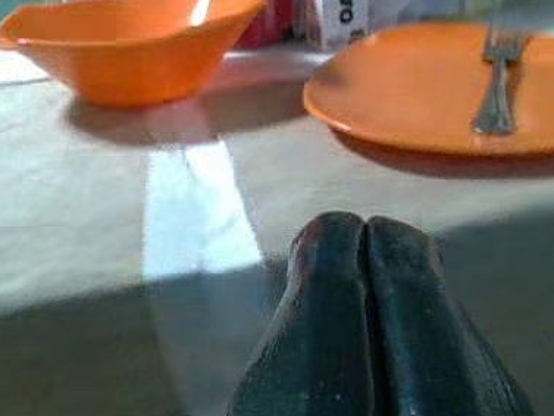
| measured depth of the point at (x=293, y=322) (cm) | 6.9 |
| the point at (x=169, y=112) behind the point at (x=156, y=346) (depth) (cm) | 15.0 |
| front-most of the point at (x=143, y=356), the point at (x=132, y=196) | point at (x=143, y=356) |
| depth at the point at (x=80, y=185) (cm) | 30.8 |
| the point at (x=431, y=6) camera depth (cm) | 55.1 |
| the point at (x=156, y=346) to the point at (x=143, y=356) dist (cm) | 0.7 |
